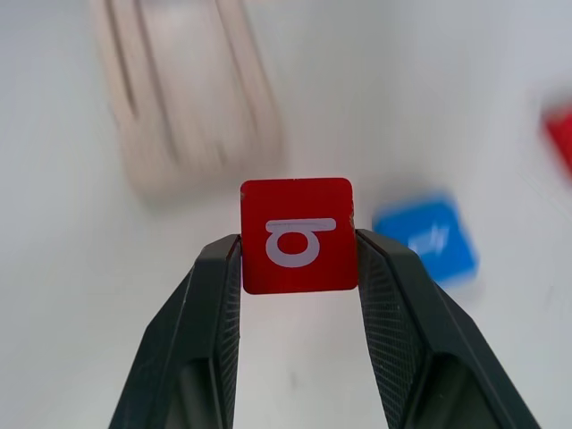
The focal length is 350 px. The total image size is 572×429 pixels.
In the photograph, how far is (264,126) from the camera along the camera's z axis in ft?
0.511

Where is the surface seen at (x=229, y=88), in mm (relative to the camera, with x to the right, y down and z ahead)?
(-24, -57, 159)

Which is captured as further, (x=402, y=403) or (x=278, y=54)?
(x=278, y=54)

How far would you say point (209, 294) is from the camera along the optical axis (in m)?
0.068

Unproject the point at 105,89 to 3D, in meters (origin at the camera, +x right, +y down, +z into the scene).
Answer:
(-0.080, -0.056, 0.158)

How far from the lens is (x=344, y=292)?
124 mm

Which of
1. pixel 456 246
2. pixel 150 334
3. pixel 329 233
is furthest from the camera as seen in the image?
pixel 456 246

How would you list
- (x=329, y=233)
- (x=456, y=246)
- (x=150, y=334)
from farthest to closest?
(x=456, y=246), (x=329, y=233), (x=150, y=334)

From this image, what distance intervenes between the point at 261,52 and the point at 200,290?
0.432 feet

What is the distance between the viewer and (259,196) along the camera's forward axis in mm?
98

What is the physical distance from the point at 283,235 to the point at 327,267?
0.049 ft

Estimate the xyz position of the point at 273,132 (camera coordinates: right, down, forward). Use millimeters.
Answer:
(-4, -36, 155)

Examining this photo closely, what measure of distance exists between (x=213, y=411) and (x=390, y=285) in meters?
0.041

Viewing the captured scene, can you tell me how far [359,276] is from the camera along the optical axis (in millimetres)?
95

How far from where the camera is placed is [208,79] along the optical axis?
160 millimetres

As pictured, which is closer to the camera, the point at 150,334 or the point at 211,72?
the point at 150,334

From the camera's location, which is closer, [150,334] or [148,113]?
[150,334]

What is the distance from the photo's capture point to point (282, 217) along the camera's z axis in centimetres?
9.8

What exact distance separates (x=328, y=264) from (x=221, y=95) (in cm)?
10.0

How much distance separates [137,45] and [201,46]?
30mm

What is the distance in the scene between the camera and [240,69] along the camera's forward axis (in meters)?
0.162

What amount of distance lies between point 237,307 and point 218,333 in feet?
0.068

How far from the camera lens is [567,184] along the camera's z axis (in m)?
0.152
